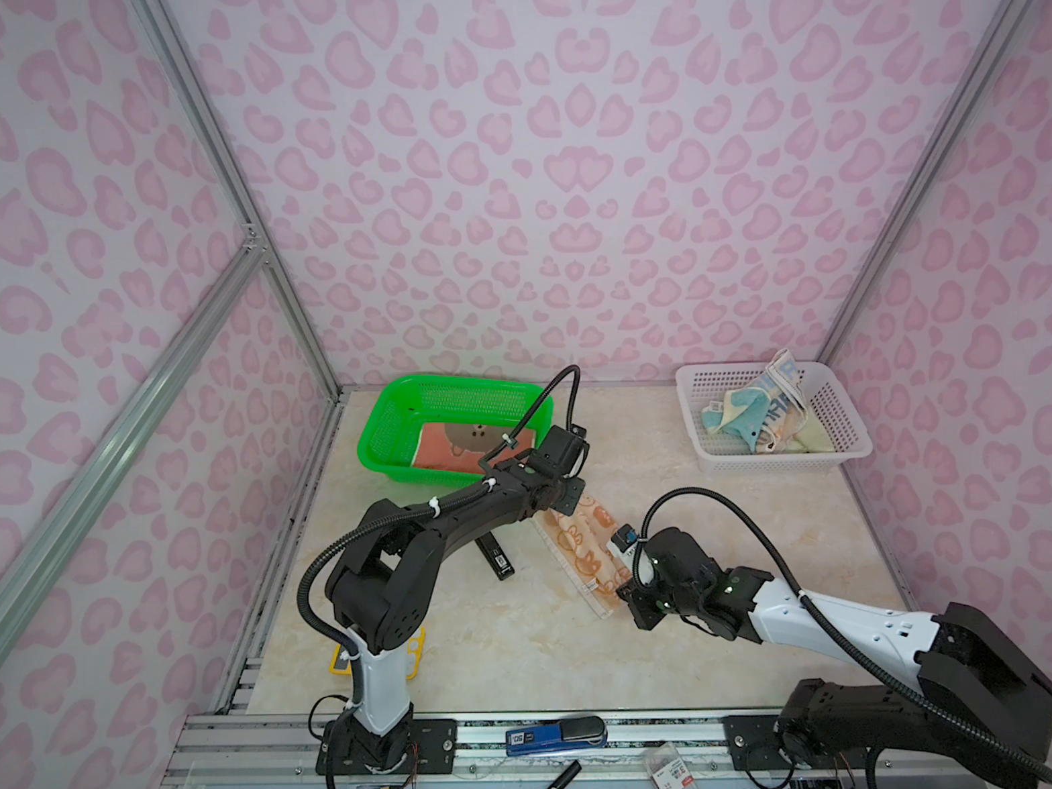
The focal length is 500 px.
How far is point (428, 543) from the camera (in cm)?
49.6
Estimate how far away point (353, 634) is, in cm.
53.1
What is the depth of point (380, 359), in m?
1.209
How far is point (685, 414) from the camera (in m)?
1.039
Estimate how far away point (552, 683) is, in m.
0.808
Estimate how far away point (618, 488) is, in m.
1.051
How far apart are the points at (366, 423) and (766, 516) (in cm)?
83.6
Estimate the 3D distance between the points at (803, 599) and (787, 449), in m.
0.583
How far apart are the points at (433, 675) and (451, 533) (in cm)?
41.6
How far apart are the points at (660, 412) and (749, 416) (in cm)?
20.3
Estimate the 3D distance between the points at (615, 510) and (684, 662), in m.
0.297
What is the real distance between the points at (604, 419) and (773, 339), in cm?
43.7
